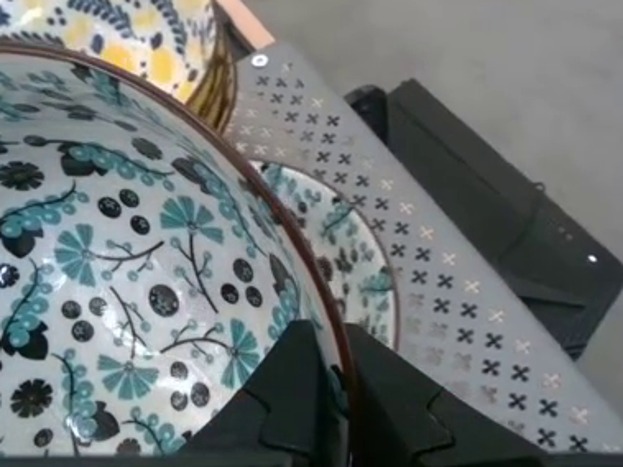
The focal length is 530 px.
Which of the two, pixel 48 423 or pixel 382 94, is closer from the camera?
pixel 48 423

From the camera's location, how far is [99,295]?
141 millimetres

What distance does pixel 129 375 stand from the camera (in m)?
0.14

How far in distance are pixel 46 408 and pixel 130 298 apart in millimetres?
39

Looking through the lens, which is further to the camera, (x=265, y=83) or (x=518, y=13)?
(x=518, y=13)

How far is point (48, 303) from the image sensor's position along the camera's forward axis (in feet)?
0.46

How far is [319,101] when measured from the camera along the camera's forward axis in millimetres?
298

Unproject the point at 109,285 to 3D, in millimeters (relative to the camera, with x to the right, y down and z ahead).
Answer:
(-55, 14, 140)

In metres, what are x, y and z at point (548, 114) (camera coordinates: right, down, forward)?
(0.627, -0.316, 1.473)

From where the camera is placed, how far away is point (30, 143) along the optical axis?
0.400ft

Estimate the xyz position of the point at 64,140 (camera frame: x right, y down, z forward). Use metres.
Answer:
(-0.058, -0.022, 0.121)

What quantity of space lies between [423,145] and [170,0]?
706 mm

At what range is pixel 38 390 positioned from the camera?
0.458 ft

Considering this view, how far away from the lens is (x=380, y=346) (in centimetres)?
9.3

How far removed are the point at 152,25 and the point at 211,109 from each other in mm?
59

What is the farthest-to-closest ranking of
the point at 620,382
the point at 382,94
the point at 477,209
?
the point at 620,382 → the point at 477,209 → the point at 382,94

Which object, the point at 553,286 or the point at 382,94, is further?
the point at 553,286

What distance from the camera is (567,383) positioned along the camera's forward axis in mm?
213

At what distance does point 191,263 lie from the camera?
133mm

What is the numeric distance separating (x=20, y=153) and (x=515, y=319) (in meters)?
0.19

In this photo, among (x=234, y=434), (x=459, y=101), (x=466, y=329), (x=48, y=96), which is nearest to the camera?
(x=234, y=434)

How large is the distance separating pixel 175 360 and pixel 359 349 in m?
0.07

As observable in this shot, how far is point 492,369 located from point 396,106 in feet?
2.57
